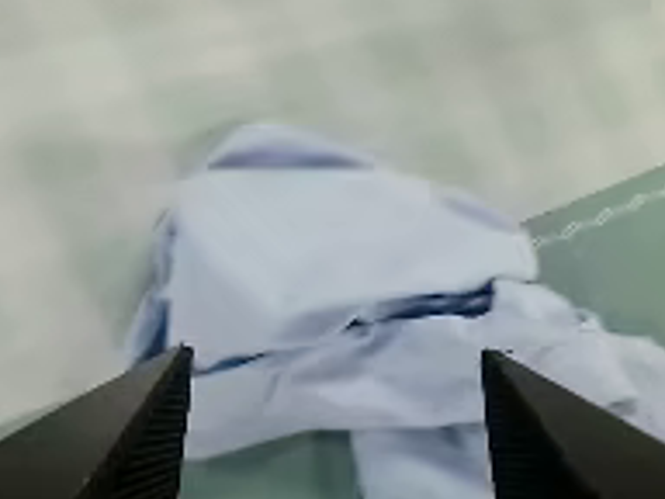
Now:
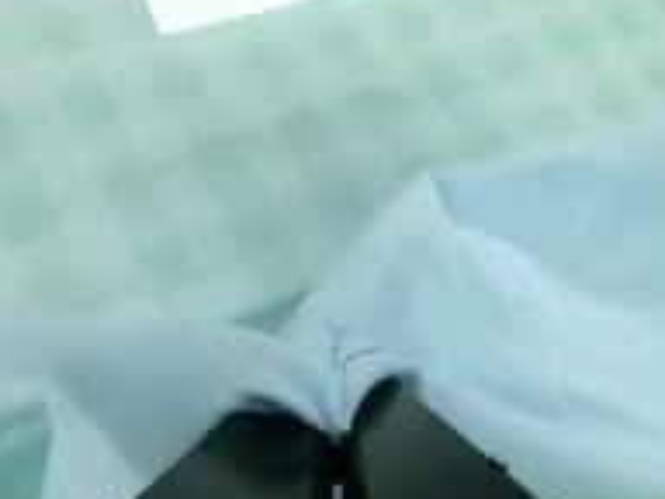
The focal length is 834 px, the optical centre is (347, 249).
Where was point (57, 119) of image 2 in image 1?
out of view
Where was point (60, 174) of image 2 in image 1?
out of view
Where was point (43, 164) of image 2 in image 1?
out of view
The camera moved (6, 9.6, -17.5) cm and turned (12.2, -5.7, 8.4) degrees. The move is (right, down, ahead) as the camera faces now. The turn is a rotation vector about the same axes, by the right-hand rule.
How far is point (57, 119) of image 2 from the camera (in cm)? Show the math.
Match in image 1: out of view, so can't triangulate
Estimated depth ≈ 65.9 cm
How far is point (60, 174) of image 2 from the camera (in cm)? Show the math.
Match in image 1: out of view, so can't triangulate
Estimated depth ≈ 64.1 cm
